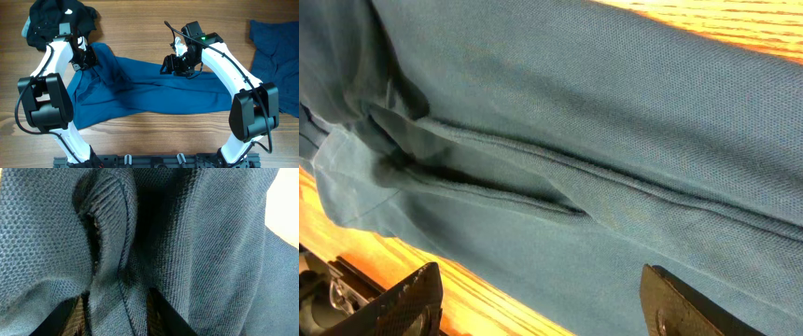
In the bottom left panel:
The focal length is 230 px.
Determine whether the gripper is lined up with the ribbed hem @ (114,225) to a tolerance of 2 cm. No
